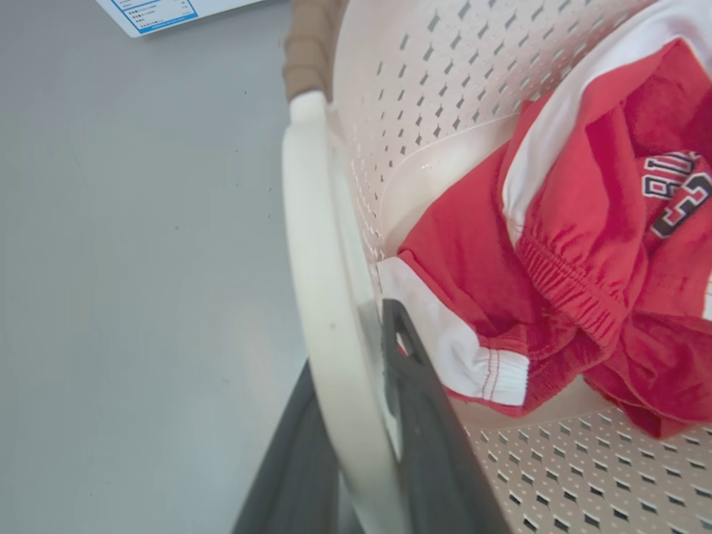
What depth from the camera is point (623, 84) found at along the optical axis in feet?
0.413

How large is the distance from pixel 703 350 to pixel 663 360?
1.5cm

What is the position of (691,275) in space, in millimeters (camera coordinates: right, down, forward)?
(122, 3, 123)

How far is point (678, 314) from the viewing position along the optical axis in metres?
0.124

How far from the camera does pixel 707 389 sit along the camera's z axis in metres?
0.133

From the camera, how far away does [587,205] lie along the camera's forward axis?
0.392 feet

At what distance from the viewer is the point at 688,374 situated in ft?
0.441

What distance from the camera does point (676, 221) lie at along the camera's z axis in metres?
0.130

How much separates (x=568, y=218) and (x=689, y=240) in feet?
0.168

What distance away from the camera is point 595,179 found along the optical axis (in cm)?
12.2

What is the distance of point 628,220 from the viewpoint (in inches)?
4.77

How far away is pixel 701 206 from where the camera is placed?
0.415 ft

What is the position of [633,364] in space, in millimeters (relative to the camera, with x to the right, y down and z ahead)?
(112, 40, 140)

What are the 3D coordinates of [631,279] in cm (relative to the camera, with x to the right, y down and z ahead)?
(9.9, 0.5, 12.5)

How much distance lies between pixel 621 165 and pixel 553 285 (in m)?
0.052
